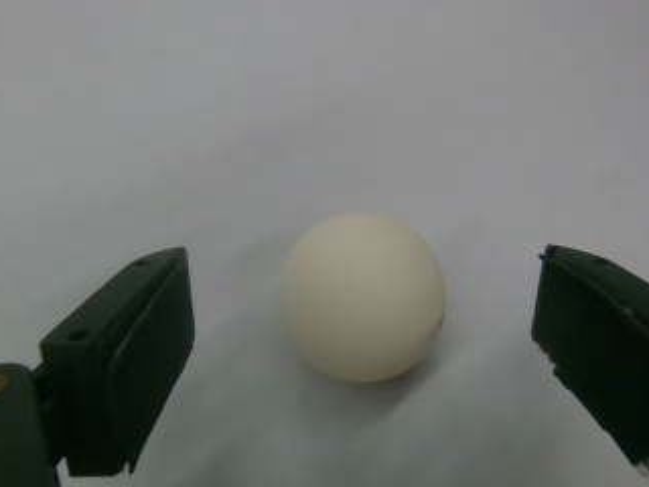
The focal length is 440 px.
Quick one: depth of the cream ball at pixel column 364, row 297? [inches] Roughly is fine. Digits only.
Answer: 4
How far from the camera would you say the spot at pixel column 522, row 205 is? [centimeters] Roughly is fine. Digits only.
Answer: 15
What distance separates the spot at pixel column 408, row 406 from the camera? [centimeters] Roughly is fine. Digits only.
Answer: 11
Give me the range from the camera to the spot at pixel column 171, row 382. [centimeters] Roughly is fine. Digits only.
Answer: 8
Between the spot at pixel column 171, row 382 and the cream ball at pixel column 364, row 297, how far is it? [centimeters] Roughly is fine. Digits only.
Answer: 4
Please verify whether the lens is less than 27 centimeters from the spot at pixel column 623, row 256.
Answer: yes
